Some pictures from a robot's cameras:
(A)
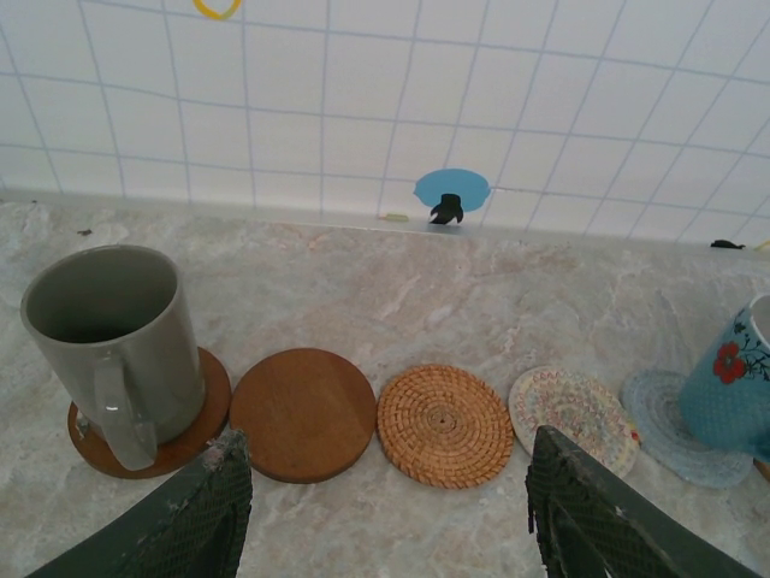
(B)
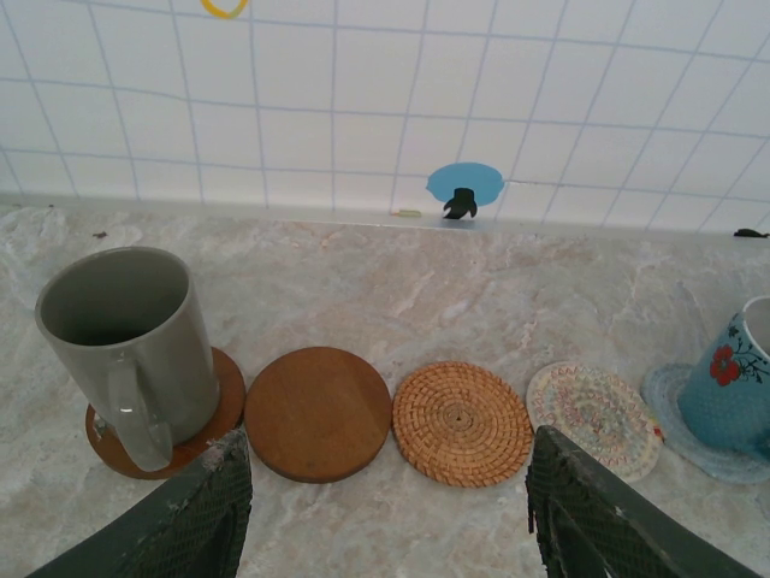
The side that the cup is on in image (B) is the right.
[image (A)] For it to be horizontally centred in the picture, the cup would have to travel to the left.
